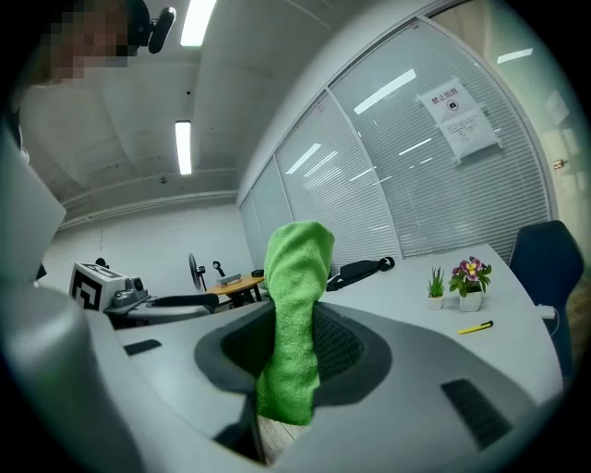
What distance is the cloth @ (295,324) from the camera at?
a. 32 millimetres b. 19 millimetres c. 90 millimetres d. 53 millimetres
c.

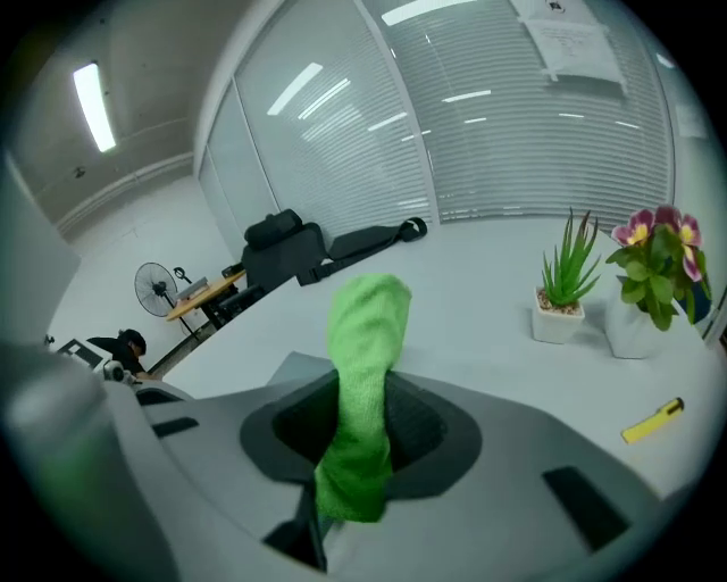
What distance is the cloth @ (360,398) from the camera at?
a. 91 millimetres b. 157 millimetres
a.

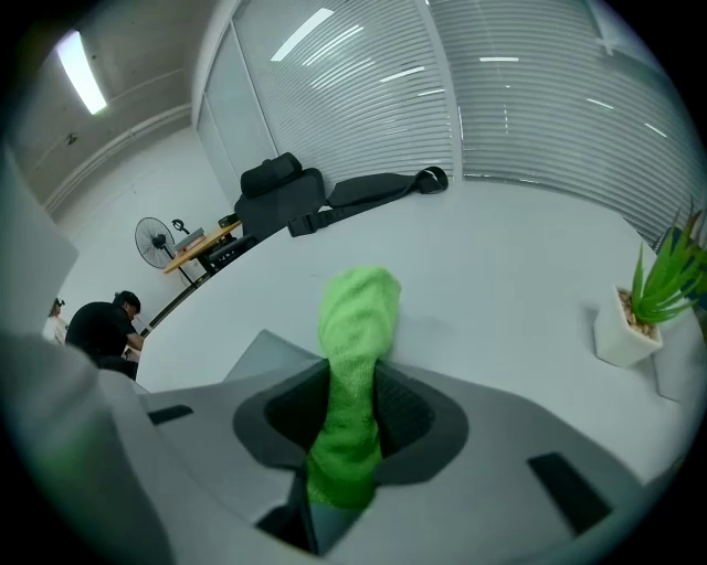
What distance is the cloth @ (357,330) from the camera at?
a. 186 millimetres b. 103 millimetres
b.

